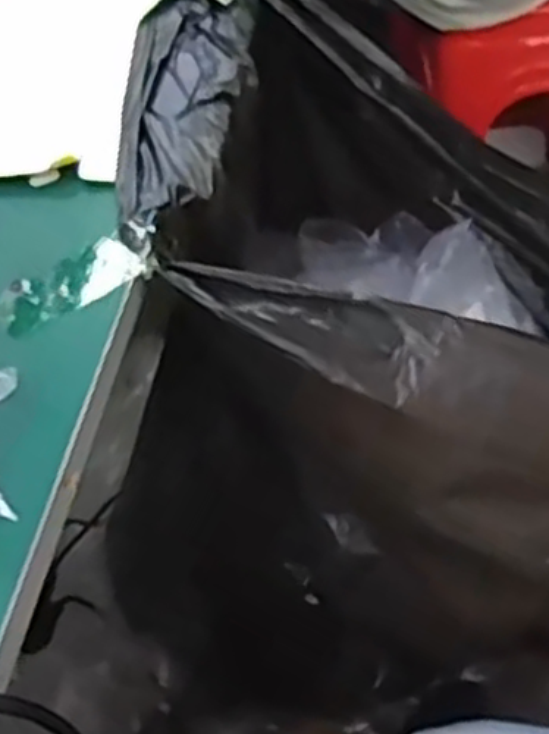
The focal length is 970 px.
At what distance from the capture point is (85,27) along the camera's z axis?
836mm

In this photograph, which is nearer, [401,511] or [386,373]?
[386,373]

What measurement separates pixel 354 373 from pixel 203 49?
0.931 feet

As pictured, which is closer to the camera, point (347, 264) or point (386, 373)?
point (386, 373)

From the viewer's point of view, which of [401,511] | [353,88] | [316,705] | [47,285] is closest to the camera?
[47,285]

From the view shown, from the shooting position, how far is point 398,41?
1.278 metres

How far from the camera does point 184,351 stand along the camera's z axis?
61.0cm

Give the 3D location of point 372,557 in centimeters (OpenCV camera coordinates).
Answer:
(7.2, 13.8, 70.2)

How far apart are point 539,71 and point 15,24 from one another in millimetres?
711

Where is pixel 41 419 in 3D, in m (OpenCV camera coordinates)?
(-0.115, 0.026, 0.502)

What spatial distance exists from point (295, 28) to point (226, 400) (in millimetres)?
322

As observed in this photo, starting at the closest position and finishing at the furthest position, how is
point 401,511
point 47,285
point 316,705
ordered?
point 47,285 → point 401,511 → point 316,705

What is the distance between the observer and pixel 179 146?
24.28 inches

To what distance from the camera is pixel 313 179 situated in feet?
3.038

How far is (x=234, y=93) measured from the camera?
0.669 m

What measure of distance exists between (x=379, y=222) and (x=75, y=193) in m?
0.437

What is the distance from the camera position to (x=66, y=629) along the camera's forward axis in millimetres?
1087

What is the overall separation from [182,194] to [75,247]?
0.075m

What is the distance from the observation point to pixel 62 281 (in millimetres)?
542

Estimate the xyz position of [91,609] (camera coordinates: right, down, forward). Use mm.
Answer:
(-202, 273, 1119)

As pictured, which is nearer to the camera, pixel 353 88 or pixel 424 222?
pixel 353 88

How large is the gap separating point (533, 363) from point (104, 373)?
0.240 m

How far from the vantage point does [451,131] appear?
0.801 m
